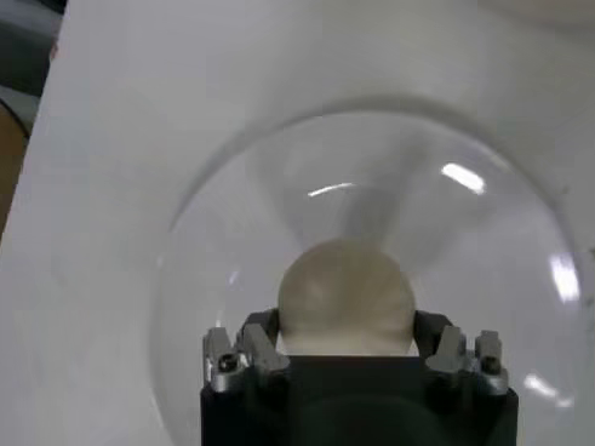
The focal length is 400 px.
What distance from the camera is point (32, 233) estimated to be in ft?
1.070

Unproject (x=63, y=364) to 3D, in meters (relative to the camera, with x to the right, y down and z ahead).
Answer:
(-0.186, 0.113, 0.328)

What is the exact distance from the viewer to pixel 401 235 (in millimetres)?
308

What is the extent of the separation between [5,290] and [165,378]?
0.474ft

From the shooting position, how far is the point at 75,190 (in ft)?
1.059

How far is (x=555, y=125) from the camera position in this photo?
0.304m

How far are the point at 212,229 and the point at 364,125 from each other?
14.0 centimetres

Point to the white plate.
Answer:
[227, 232]

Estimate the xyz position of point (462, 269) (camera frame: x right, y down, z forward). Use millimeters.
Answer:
(129, 37, 302)

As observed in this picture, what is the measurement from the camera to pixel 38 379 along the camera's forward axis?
33.0cm

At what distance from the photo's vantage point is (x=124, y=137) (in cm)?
31.9

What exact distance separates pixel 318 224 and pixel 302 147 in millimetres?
61

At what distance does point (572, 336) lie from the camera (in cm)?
30.9

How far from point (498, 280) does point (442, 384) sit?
18.7 cm

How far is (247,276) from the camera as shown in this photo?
1.038ft
